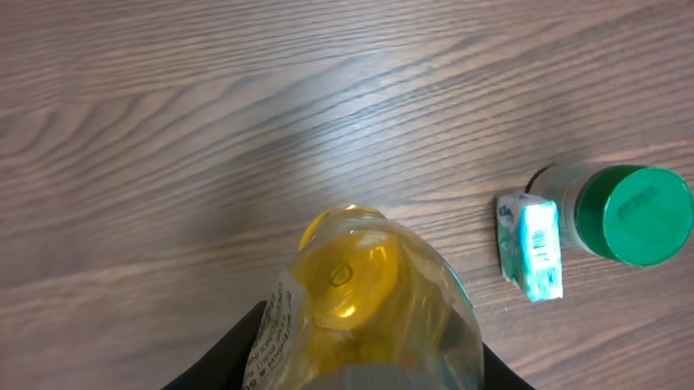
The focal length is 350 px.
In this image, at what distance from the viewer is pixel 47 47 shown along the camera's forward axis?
0.822 feet

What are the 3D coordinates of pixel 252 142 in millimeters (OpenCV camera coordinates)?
(-74, -41, 273)

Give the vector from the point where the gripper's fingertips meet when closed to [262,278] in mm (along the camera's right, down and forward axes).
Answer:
(-68, 34, 191)

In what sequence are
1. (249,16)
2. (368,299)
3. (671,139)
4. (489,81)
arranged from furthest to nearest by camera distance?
(671,139) → (489,81) → (249,16) → (368,299)

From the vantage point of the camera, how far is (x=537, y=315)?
31.8 centimetres

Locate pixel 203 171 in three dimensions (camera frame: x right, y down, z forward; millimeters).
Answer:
(-112, -19, 271)

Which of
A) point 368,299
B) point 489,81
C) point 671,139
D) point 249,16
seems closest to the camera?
point 368,299

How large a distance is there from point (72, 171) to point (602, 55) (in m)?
0.437

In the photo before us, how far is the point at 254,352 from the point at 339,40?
25.3 cm

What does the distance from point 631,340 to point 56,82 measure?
21.07 inches

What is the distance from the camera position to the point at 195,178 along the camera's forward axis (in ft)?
0.890

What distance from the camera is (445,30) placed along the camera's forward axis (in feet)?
0.920

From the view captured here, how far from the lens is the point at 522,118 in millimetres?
296

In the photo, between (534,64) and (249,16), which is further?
(534,64)

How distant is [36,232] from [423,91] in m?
0.317

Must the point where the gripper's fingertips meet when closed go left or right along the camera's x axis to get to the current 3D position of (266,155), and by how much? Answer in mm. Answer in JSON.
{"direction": "left", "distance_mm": 63}

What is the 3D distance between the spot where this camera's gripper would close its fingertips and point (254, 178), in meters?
0.201

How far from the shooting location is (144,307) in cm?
27.7

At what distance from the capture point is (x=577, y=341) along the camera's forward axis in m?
0.325

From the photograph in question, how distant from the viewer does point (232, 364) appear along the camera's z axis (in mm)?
63

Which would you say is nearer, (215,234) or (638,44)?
(215,234)

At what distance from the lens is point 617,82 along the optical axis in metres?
0.301

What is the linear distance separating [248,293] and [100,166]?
0.487 ft

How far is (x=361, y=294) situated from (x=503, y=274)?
0.848 feet

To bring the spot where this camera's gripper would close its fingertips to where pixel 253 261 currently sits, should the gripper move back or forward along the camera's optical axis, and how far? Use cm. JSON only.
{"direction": "forward", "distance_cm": 18.8}

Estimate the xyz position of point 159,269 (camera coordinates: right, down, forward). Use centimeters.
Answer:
(-14.8, 5.8, 27.6)

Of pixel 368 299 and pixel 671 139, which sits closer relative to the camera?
pixel 368 299
